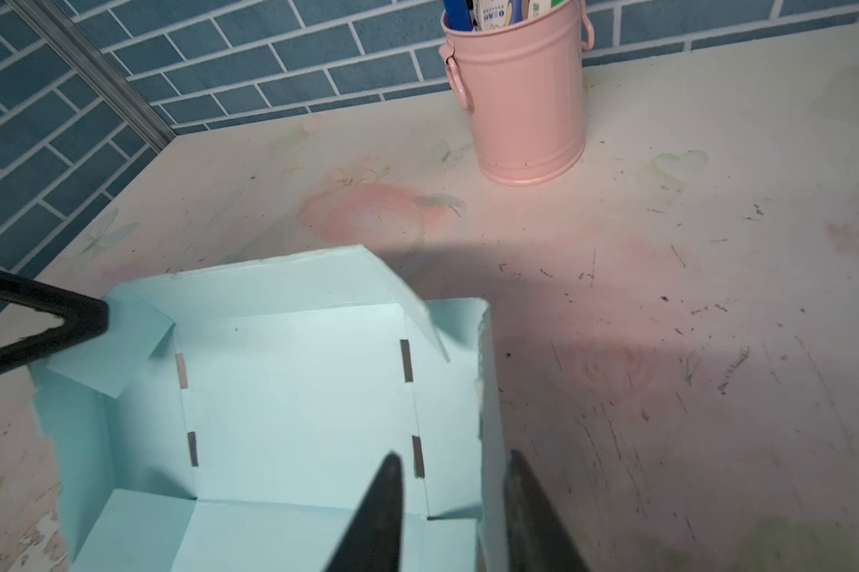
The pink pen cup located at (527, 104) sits 25.8 cm from the camera.
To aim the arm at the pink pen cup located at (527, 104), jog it 5.9 cm right and 6.2 cm up.
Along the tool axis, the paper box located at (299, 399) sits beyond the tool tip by 8.1 cm.
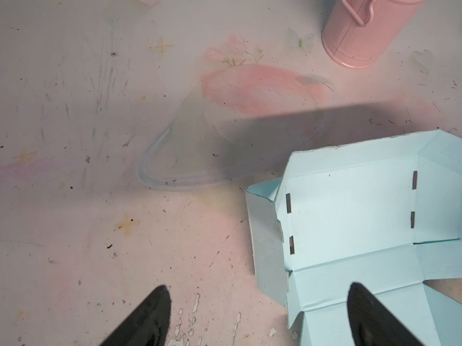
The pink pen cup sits 25.4 cm from the camera.
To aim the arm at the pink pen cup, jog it 14.1 cm right and 11.4 cm up.
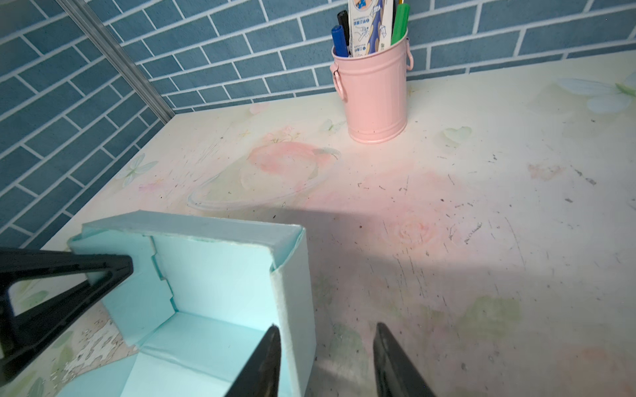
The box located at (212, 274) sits 18.9 cm from the camera.
